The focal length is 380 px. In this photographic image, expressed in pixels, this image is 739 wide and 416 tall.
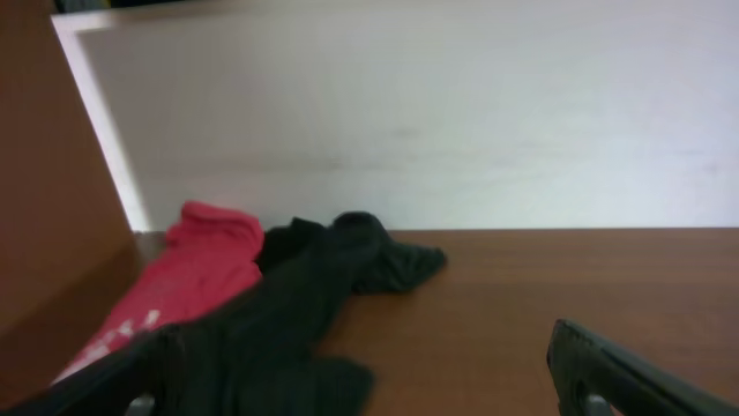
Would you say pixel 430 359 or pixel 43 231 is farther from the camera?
pixel 43 231

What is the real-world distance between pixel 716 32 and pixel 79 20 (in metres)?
0.90

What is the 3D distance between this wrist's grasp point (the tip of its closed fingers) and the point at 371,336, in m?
0.34

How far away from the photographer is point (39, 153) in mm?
529

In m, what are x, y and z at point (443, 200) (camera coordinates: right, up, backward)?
(0.121, 0.014, -0.621)

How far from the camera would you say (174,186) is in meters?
0.68

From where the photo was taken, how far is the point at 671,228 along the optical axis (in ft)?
1.93

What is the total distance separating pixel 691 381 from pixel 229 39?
2.250 ft

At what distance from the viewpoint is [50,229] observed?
0.54 meters

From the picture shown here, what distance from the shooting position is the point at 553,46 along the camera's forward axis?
0.51 metres

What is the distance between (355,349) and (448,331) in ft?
0.35

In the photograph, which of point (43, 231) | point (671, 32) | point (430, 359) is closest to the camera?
point (430, 359)

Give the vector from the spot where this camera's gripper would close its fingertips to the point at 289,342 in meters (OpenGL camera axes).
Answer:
(-0.082, -0.102, -0.284)

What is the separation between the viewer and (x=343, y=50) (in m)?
0.54

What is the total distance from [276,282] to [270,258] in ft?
0.45

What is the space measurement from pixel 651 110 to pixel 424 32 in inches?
13.33

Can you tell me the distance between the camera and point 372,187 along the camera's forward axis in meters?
0.63

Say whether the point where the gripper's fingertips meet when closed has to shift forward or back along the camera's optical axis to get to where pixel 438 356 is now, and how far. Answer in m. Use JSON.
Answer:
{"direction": "forward", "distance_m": 0.294}

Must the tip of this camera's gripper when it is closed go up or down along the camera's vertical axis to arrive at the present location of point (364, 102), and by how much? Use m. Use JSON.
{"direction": "up", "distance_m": 0.196}

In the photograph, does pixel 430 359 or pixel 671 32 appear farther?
pixel 671 32

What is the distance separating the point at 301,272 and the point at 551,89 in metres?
0.42

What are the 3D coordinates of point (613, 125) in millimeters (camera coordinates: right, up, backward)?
(352, 121, -538)

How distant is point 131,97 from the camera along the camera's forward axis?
61.8 cm

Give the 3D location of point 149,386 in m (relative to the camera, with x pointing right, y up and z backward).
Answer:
(-0.047, -0.038, -0.079)

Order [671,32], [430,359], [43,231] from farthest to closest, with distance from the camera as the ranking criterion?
[43,231] > [671,32] > [430,359]

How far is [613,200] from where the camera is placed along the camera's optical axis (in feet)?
1.92

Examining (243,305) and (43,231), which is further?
(43,231)
